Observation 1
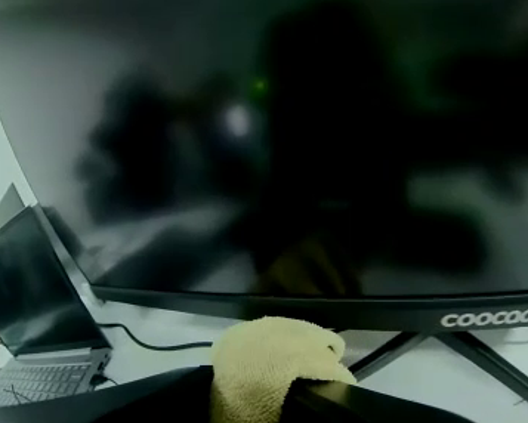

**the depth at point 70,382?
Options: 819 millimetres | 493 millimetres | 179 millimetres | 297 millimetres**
179 millimetres

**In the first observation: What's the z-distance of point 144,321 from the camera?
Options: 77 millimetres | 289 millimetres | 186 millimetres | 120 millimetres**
289 millimetres

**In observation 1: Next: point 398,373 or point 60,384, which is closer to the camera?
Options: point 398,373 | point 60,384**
point 398,373

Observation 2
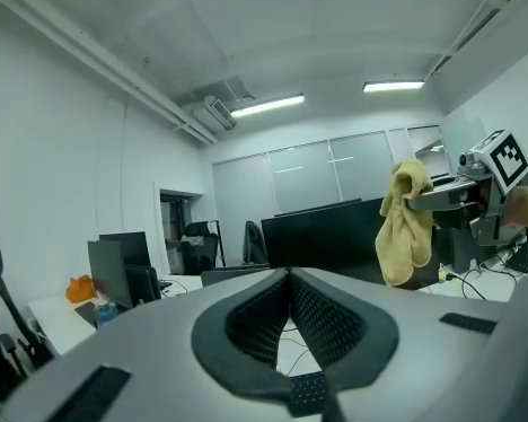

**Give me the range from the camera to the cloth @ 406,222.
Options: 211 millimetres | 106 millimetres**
211 millimetres

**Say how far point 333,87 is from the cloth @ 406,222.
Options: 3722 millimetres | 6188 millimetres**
3722 millimetres

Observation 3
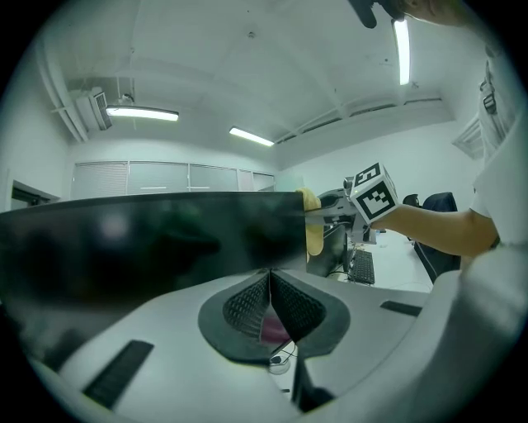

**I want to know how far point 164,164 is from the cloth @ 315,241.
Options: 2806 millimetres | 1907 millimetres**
2806 millimetres

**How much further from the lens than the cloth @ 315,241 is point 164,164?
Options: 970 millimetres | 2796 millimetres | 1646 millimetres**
1646 millimetres

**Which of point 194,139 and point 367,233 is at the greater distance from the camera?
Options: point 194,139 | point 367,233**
point 194,139

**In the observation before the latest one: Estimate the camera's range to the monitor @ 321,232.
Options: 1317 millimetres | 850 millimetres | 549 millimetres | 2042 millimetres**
549 millimetres

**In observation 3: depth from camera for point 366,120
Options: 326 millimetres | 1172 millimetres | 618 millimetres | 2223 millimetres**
2223 millimetres

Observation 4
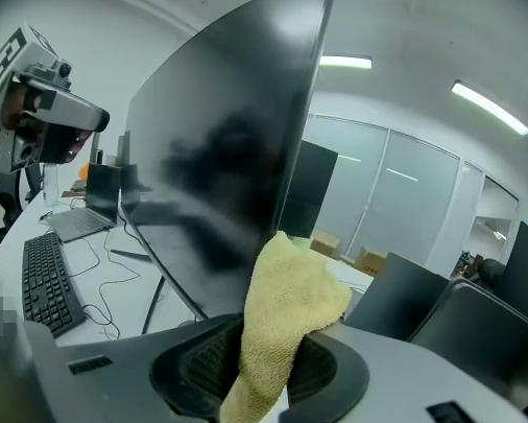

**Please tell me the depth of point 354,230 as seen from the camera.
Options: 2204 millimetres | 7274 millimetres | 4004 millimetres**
2204 millimetres

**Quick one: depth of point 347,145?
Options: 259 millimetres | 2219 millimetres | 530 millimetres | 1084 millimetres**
2219 millimetres

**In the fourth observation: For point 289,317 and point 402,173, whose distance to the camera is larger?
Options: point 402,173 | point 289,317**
point 402,173

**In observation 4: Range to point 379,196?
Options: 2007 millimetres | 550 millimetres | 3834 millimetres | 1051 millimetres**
2007 millimetres

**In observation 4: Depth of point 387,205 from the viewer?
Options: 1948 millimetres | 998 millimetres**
1948 millimetres

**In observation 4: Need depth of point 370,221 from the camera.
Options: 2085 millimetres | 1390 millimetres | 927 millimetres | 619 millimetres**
2085 millimetres

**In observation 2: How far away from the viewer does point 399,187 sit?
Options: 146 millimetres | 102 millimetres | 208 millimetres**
208 millimetres

